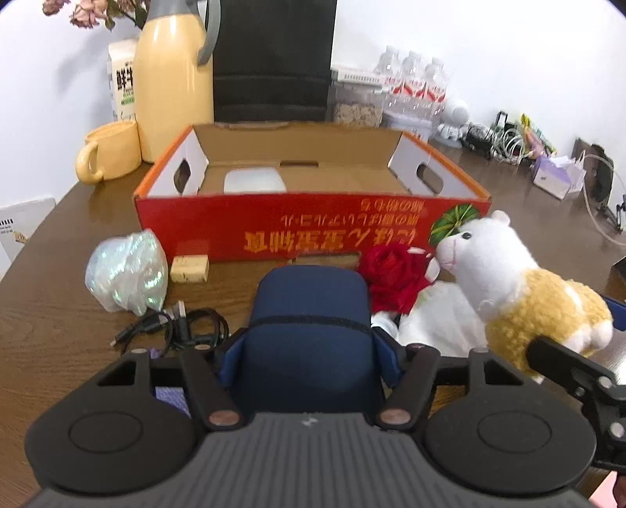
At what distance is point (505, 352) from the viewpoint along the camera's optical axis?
0.130m

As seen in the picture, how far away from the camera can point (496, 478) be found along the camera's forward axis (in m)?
0.034

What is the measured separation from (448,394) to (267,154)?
0.382 meters

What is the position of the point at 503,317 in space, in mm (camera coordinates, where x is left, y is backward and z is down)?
(-108, -136, 32)

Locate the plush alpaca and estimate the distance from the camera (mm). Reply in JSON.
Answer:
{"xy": [520, 289], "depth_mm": 131}

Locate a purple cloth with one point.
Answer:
(172, 395)

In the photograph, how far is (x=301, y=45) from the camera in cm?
44.9

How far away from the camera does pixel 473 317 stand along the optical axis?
0.676 feet

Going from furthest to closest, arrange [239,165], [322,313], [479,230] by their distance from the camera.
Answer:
[239,165]
[479,230]
[322,313]

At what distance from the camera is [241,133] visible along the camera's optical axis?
0.382 m

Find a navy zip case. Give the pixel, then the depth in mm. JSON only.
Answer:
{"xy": [309, 305], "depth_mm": 136}

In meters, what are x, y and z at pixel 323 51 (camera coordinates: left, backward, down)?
(-0.024, -0.457, -0.403)

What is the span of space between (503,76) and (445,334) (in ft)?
2.819

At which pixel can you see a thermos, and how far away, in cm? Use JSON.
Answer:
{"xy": [172, 90], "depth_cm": 35.2}

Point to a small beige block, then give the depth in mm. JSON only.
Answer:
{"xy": [190, 269], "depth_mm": 226}

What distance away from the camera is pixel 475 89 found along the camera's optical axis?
2.052 ft

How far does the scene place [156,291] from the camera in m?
0.184

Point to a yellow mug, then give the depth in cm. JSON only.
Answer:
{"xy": [110, 154], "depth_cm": 35.3}

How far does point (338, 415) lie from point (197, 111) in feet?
1.555

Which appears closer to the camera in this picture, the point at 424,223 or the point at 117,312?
the point at 117,312

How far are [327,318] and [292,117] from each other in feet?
1.716

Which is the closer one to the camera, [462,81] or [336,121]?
[336,121]

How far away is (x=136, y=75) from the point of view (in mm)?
330
